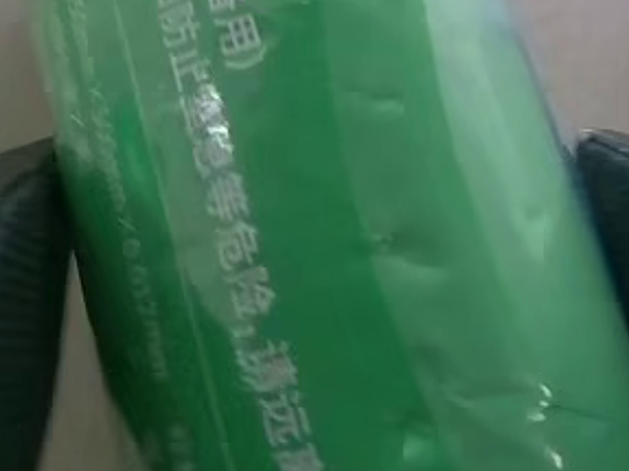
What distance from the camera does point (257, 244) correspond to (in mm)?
71

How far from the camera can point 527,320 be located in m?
0.071

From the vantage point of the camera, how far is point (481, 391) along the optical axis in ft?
0.227

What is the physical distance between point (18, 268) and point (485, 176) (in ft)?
0.134

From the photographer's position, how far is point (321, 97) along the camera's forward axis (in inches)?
2.80

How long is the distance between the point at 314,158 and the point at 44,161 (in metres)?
0.032

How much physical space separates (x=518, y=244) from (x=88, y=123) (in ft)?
0.131

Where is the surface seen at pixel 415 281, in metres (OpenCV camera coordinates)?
(0.008, 0.004, 0.070)

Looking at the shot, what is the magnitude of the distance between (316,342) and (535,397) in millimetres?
17

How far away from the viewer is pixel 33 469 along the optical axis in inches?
3.17

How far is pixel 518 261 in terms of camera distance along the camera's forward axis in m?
0.072

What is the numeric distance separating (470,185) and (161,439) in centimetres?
3.4

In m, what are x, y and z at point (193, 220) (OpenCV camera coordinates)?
(-0.010, -0.001, 0.073)

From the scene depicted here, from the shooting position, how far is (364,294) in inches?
2.74

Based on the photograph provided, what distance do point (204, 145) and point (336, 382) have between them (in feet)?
0.072

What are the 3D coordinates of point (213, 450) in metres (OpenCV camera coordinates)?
(-0.008, 0.017, 0.072)

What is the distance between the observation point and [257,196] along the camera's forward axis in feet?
0.233

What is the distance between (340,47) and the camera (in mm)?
72
